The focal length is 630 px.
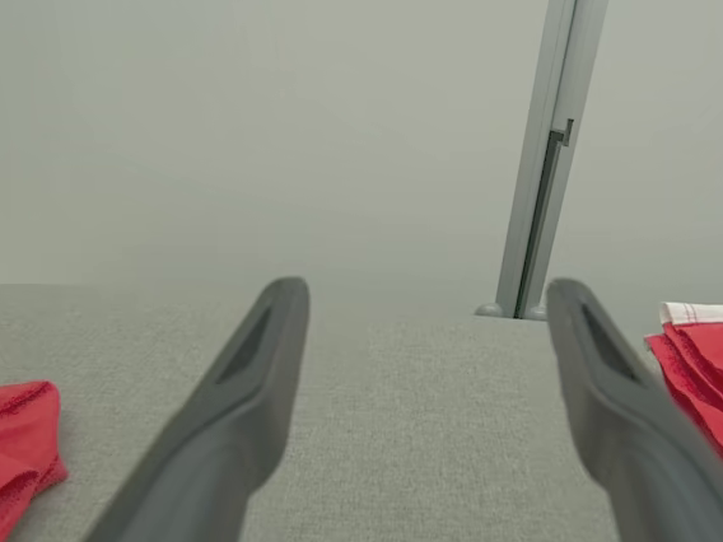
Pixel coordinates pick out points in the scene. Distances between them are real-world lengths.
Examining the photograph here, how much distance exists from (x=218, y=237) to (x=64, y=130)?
219 millimetres

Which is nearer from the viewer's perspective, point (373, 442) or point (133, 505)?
point (133, 505)

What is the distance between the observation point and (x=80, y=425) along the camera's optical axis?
1.181ft

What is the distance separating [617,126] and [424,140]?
24.6cm

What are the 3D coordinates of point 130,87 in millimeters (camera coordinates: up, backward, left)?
(219, -770, 271)

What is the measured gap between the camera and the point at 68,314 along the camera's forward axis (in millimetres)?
497

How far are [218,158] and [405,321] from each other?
0.398m

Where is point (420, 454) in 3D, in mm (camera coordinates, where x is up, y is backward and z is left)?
(-101, -344, -33)

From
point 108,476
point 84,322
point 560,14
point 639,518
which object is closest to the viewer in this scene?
point 639,518

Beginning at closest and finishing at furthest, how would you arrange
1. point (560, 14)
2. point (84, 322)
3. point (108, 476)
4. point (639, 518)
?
1. point (639, 518)
2. point (108, 476)
3. point (84, 322)
4. point (560, 14)

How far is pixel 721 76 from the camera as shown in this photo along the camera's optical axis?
71.3 cm

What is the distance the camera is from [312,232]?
2.711 feet

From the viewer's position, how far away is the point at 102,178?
0.816 meters

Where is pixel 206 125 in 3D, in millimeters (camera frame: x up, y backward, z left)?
(178, -781, 185)

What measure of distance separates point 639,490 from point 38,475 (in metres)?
0.296

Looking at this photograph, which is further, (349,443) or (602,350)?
(349,443)

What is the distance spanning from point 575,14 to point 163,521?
2.530ft

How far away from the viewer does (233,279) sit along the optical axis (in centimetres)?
85.7

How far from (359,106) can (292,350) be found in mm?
698

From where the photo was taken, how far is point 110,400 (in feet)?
1.255

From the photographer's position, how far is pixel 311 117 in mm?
769

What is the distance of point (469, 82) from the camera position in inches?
29.10

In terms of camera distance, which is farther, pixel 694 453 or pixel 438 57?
pixel 438 57
